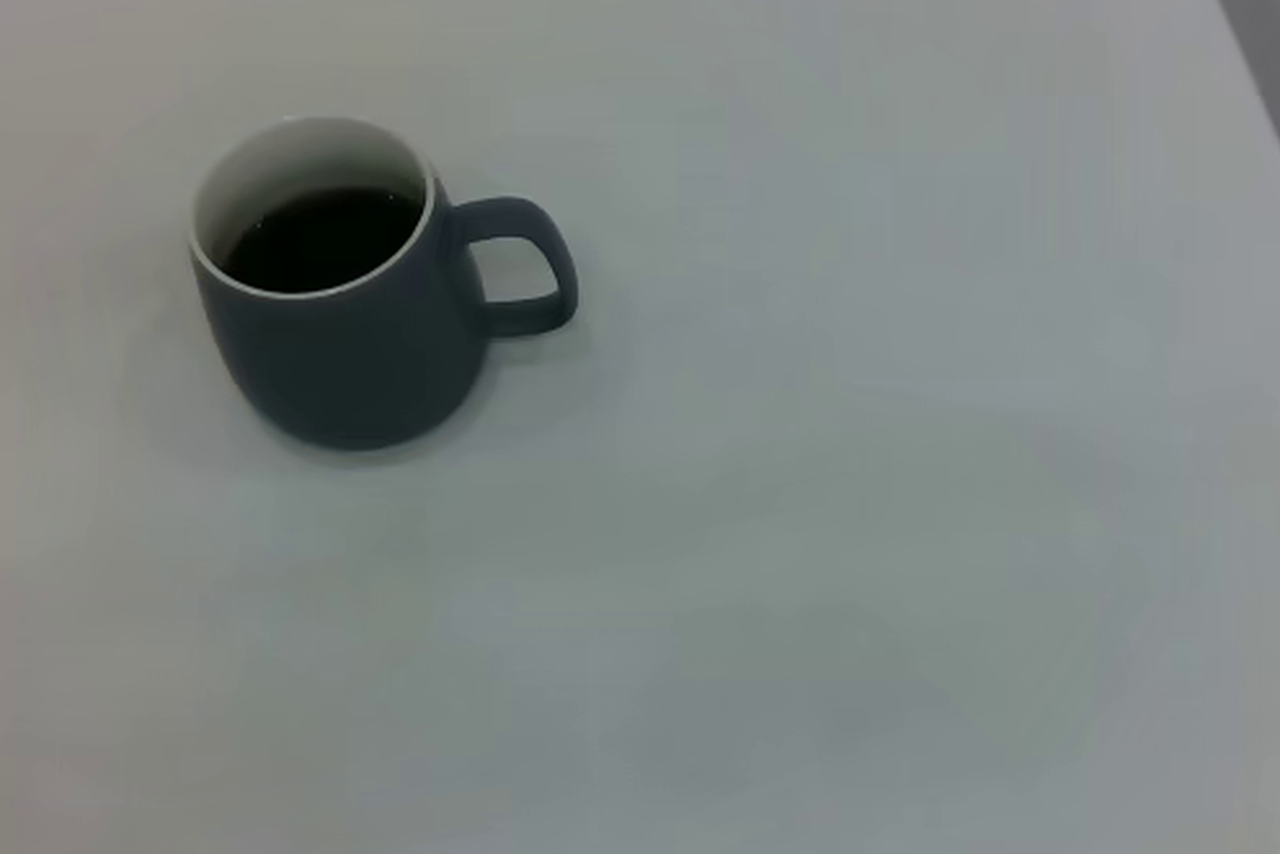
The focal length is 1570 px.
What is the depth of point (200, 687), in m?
0.522
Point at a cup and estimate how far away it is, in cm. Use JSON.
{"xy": [354, 321], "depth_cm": 51.1}
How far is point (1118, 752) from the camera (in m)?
0.496
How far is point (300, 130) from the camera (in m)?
0.563
